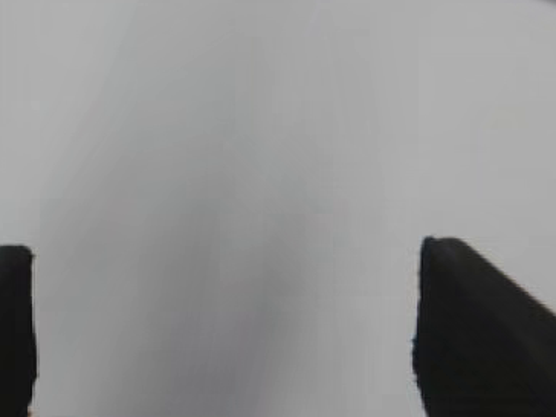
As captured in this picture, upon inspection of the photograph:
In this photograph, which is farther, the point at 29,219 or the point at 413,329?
the point at 413,329

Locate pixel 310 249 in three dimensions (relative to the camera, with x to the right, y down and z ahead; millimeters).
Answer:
(14, 17, 317)

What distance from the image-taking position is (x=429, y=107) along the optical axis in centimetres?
34.9

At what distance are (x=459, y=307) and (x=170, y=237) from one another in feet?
0.682

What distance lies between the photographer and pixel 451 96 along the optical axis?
0.354 meters

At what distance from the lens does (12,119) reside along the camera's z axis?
0.294m

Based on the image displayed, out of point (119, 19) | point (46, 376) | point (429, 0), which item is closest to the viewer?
point (46, 376)

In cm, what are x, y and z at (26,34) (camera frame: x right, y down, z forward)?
(-10.4, -7.2, 30.3)

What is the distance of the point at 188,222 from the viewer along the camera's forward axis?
0.304 metres

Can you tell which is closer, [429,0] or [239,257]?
[239,257]

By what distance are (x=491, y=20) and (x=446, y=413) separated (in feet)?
0.977

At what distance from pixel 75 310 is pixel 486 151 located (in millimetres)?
196

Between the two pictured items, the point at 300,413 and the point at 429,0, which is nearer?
the point at 300,413

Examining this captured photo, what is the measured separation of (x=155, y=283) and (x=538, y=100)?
20.5 cm

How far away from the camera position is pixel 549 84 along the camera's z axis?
0.372 meters

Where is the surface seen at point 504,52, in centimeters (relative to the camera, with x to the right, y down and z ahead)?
(11.1, -7.7, 37.0)

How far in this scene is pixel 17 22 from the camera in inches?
11.92

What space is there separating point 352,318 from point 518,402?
0.744 feet

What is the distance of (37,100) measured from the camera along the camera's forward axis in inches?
11.75

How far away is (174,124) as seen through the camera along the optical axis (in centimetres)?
31.2

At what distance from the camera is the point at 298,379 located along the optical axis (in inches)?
11.93

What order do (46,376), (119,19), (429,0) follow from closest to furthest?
(46,376)
(119,19)
(429,0)

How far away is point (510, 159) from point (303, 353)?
136 mm
